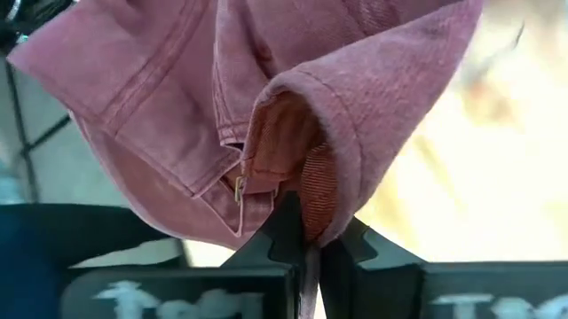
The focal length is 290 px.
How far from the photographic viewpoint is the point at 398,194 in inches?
14.91

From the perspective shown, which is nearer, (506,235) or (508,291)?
(508,291)

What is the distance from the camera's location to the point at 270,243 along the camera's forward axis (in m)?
0.07

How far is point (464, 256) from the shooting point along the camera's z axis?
34.5cm

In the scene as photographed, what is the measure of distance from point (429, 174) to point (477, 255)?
0.359ft

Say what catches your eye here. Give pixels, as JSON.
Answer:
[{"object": "small metal buckle", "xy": [238, 186]}]

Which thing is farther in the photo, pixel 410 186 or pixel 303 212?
pixel 410 186

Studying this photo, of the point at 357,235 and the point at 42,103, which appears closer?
the point at 357,235

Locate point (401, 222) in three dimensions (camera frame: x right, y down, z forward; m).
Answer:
(0.156, 0.084, 0.374)

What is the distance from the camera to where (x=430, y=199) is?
1.197ft

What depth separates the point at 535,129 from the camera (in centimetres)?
33.5

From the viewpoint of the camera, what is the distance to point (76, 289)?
1.40 inches

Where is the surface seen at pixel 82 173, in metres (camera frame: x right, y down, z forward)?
(-1.255, 0.095, 1.809)

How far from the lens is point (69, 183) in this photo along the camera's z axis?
184.3 cm

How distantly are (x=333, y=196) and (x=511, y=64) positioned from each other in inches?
15.96

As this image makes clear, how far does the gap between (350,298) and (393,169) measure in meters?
0.35

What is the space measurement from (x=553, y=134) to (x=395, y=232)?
0.21 m

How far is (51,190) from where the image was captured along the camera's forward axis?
74.48 inches
